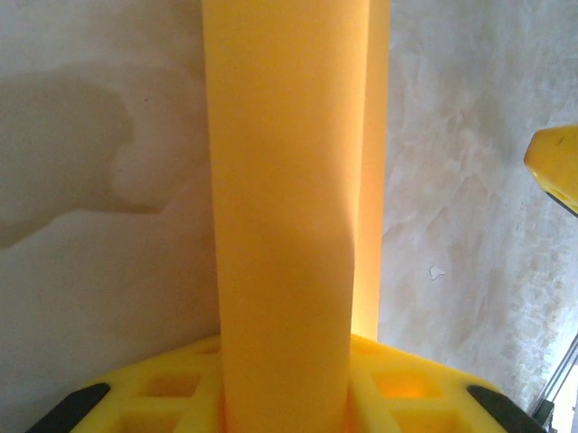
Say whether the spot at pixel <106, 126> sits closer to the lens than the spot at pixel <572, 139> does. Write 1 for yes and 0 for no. 1
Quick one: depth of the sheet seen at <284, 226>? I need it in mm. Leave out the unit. 55
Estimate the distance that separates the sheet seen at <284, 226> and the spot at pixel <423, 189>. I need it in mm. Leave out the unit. 109
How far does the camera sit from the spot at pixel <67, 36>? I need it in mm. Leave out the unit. 60
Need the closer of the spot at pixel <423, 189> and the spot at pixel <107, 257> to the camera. spot at pixel <107, 257>
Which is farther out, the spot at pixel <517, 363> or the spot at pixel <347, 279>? spot at pixel <517, 363>
